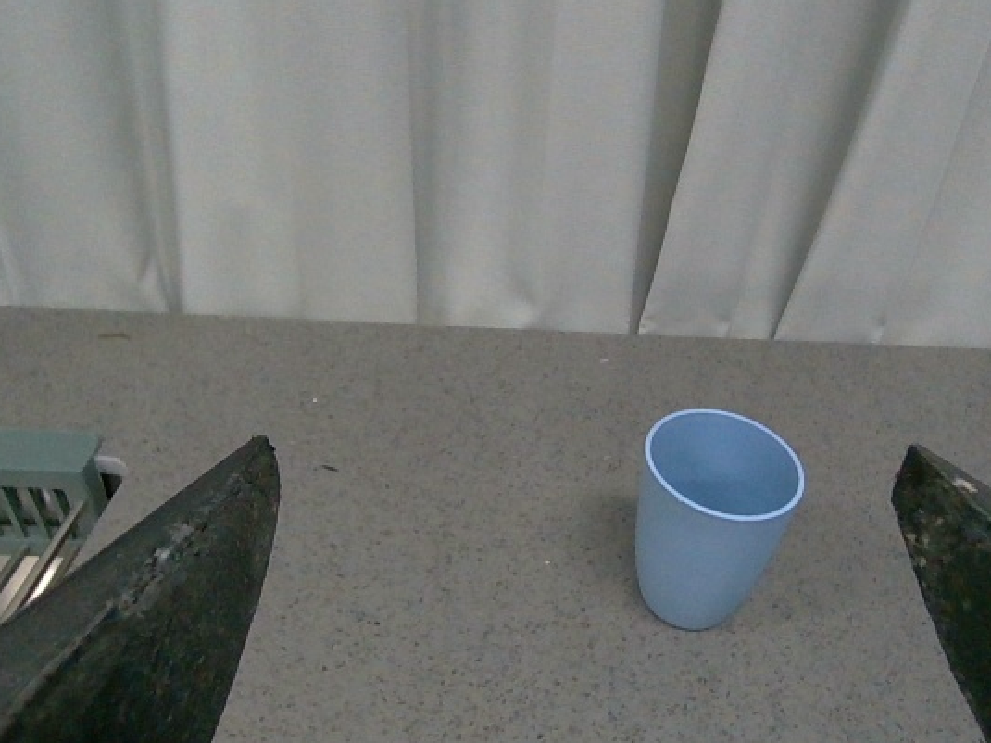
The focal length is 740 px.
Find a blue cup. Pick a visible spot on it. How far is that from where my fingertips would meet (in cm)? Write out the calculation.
Where the fingertips would meet: at (587, 464), depth ~ 10.2 cm
Blue cup: at (721, 477), depth ~ 41.6 cm
Forward = object depth - fingertip depth = 41.6 - 10.2 = 31.4 cm
Right of the fingertips ~ 10.8 cm
Down from the fingertips ~ 6.5 cm
Distance = sqrt(forward**2 + right**2 + down**2) = sqrt(31.4**2 + 10.8**2 + 6.5**2) = 33.8 cm
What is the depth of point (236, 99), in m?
0.558
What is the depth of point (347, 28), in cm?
52.9
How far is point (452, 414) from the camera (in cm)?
55.2
